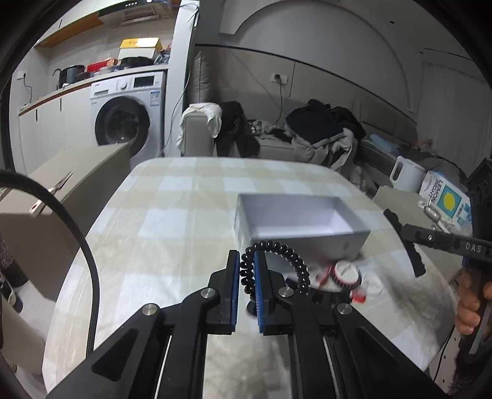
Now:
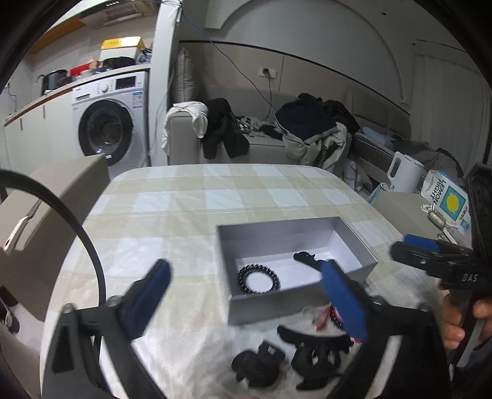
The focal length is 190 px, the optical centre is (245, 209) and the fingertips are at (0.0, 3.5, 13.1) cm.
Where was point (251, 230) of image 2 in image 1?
[267, 203]
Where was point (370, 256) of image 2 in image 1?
[365, 226]
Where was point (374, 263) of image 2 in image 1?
[366, 231]
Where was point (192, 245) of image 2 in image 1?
[214, 216]
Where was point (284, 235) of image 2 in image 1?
[294, 209]
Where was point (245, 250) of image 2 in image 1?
[260, 220]
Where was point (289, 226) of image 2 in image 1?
[298, 202]
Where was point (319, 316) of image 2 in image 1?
[321, 273]
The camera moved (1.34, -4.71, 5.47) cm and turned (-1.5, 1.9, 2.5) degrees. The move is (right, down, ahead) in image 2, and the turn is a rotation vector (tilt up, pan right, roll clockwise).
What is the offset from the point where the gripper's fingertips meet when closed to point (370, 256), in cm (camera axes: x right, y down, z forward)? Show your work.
Match in image 1: (365, 226)
Lens distortion: too large to triangulate
Estimated depth ≈ 19.6 cm
Right of the camera ≈ 15.6 cm
Down from the camera ≈ 5.8 cm
From the fingertips = (right, down, depth) - fingertips = (15.6, 5.8, 19.6) - (0.0, 3.5, 13.1) = (15.6, 2.3, 6.5) cm
Would the fingertips close on that exact spot? no
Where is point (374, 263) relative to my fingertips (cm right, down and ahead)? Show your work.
Match in image 1: (366, 231)
Lens distortion: too large to triangulate
Estimated depth ≈ 18.2 cm
Right of the camera ≈ 15.3 cm
Down from the camera ≈ 6.4 cm
From the fingertips = (right, down, depth) - fingertips = (15.3, 6.4, 18.2) - (0.0, 3.5, 13.1) = (15.3, 2.9, 5.1) cm
Would the fingertips close on that exact spot? no
